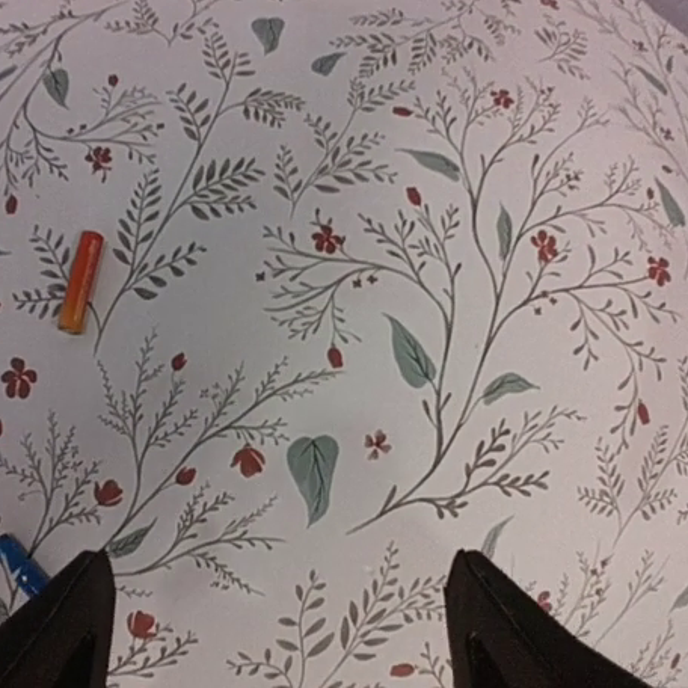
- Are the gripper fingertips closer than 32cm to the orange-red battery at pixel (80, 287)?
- yes
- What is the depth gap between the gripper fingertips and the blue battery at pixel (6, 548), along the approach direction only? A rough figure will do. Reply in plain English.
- Approx. 5cm.
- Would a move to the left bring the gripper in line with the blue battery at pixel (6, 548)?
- yes
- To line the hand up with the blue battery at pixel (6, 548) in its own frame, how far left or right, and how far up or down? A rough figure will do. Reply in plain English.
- It's 11cm to the left and 6cm down.
